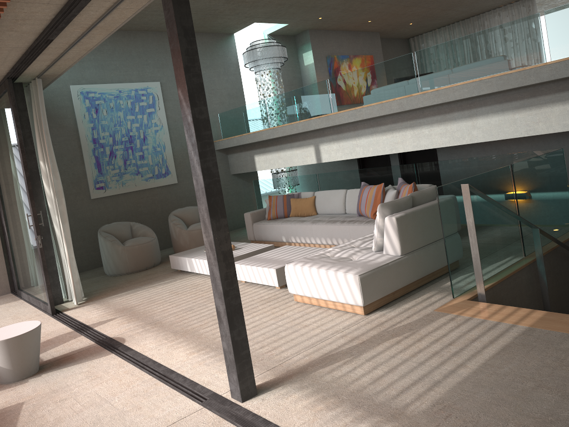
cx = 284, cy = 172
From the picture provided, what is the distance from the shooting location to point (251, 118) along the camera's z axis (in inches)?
381

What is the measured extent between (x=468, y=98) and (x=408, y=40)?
9.59 m

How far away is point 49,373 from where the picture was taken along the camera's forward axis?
13.6ft

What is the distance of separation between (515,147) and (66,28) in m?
6.42

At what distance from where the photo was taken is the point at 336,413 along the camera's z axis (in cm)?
275

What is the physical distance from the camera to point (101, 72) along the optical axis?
29.9 feet

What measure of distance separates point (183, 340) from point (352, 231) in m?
2.89

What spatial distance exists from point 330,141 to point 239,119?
2495 millimetres

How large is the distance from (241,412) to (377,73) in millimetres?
5385

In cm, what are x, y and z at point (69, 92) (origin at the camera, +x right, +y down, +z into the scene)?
(-382, -141, 871)

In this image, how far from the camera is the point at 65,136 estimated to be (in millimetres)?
8617

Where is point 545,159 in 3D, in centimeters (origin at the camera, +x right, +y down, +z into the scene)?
(298, -14, 559)

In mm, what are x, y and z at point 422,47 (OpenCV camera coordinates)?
(4141, -3753, 14784)

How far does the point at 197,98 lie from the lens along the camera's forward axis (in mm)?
3010

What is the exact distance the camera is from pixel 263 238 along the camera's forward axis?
8.07 metres

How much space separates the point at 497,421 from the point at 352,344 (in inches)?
52.6

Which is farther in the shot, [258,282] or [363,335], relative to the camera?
[258,282]

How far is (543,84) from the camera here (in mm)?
5552

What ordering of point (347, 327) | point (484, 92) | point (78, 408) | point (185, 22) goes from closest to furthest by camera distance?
point (185, 22)
point (78, 408)
point (347, 327)
point (484, 92)

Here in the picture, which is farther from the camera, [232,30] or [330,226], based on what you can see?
[232,30]

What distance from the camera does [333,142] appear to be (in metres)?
8.20

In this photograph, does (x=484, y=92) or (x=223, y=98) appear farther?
(x=223, y=98)

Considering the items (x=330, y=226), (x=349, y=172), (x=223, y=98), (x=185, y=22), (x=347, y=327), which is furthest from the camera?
(x=223, y=98)
